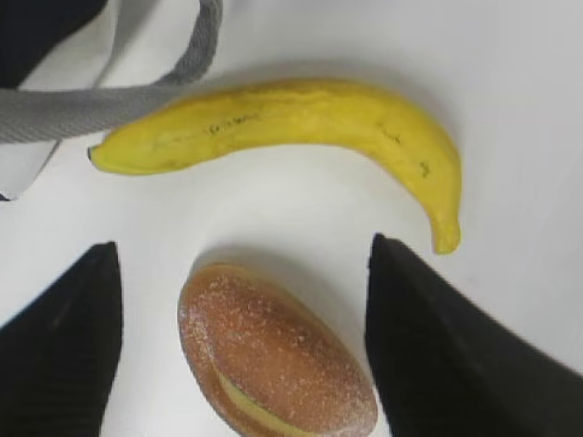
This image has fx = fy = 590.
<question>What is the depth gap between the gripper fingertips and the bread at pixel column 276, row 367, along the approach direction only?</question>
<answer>10.1 centimetres</answer>
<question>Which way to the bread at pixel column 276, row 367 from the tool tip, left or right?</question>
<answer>Right</answer>
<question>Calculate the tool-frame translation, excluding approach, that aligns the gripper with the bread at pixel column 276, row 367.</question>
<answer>1.6 centimetres to the right / 11.9 centimetres down</answer>
